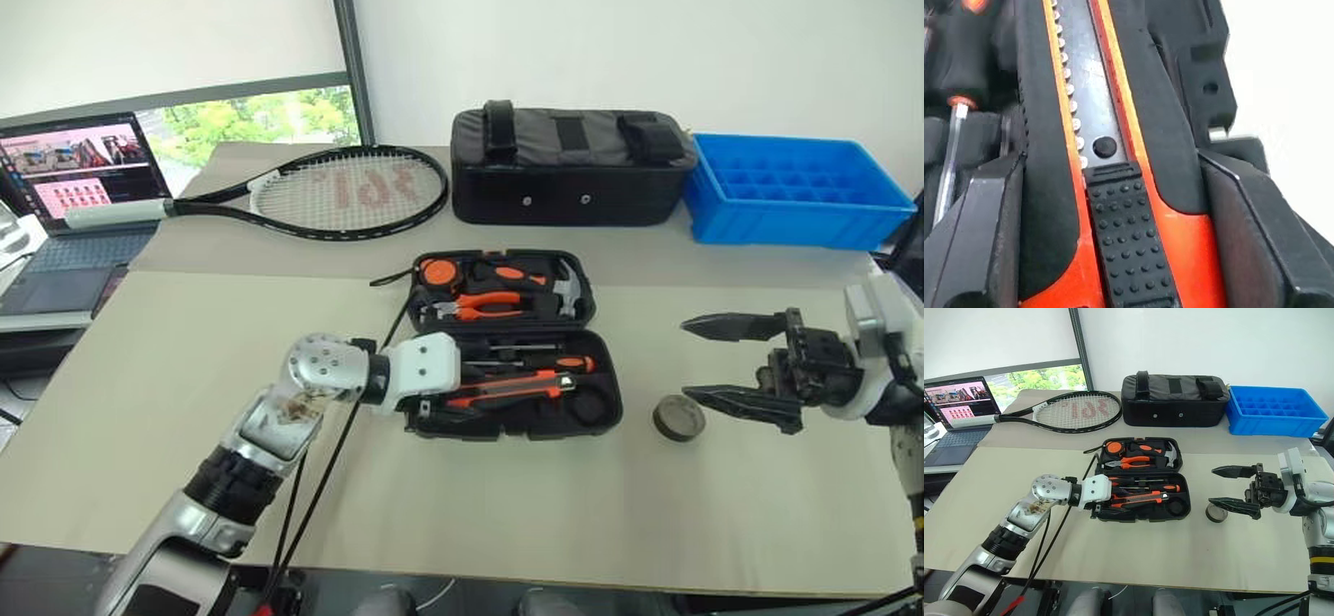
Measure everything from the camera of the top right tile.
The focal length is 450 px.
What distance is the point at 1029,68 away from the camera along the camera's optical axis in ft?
0.351

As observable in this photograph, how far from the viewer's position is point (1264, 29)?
6.97 inches

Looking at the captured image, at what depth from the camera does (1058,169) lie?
0.091 meters

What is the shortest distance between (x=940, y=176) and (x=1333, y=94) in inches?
5.23

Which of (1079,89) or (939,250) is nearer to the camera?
(939,250)

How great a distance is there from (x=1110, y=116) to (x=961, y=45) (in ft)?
0.284

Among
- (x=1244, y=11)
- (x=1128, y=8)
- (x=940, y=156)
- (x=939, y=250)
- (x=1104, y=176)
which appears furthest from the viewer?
(x=1244, y=11)

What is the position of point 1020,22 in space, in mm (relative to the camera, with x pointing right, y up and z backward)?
(-29, 36, -118)

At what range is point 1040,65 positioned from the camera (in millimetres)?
107

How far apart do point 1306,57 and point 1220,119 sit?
0.197 ft

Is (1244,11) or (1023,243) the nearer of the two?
(1023,243)

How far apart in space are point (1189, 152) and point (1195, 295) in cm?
3.0

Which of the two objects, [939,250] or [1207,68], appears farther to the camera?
[1207,68]

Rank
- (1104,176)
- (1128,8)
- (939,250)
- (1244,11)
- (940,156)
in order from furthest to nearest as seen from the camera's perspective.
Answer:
1. (1244,11)
2. (940,156)
3. (1128,8)
4. (1104,176)
5. (939,250)

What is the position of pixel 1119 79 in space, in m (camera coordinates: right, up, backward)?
(-0.002, 0.018, -0.106)

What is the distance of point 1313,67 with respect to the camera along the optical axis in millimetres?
164

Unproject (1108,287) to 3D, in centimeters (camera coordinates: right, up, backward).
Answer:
(-0.4, -2.4, -8.0)

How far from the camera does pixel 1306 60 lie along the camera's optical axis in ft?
0.547

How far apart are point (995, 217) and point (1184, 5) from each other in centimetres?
11.5

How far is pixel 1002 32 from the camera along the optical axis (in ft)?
0.532

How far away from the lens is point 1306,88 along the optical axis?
6.32 inches

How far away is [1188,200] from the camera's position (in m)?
0.090
